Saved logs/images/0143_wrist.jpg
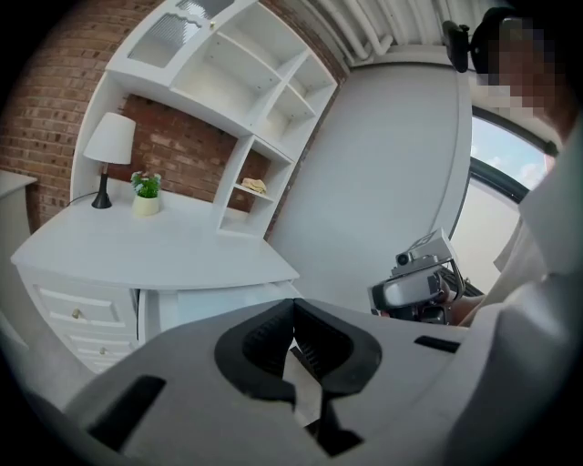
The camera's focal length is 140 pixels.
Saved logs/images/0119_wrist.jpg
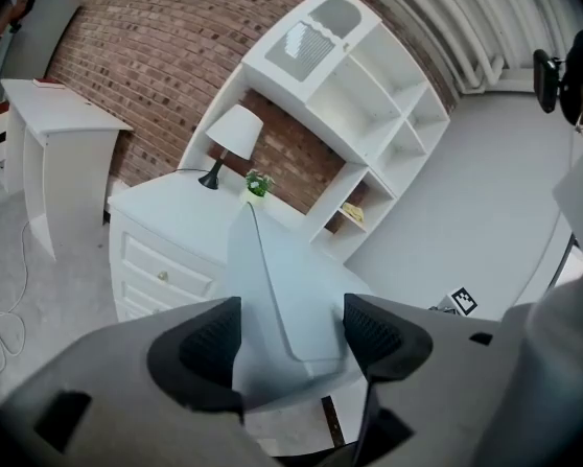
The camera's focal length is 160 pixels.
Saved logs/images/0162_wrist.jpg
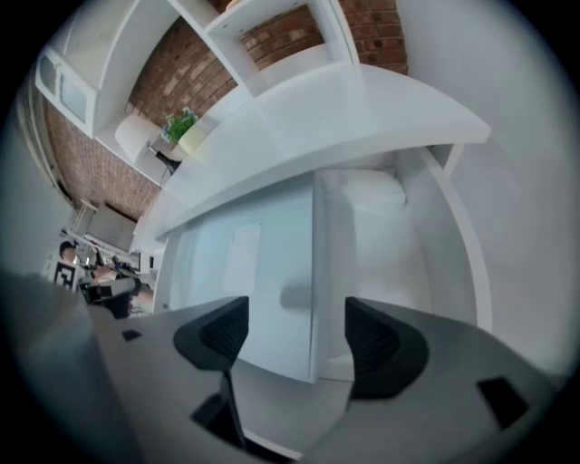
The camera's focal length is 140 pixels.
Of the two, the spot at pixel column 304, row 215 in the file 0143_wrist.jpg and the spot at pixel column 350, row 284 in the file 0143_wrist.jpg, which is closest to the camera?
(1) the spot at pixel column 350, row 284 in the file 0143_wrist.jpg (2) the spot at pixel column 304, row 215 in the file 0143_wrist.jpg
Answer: 1
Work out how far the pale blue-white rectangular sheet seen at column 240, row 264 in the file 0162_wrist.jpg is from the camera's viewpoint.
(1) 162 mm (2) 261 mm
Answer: 1
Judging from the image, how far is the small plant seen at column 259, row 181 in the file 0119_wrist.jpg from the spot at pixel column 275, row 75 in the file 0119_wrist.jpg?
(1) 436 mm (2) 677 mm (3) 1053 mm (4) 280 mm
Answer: 1
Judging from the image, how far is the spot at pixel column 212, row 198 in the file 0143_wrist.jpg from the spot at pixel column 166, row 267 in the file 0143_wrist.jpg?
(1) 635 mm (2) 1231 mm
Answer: 1
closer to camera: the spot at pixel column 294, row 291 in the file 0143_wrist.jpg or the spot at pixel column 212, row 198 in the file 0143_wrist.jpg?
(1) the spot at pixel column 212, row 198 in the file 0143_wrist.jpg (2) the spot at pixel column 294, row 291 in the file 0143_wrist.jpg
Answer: 2
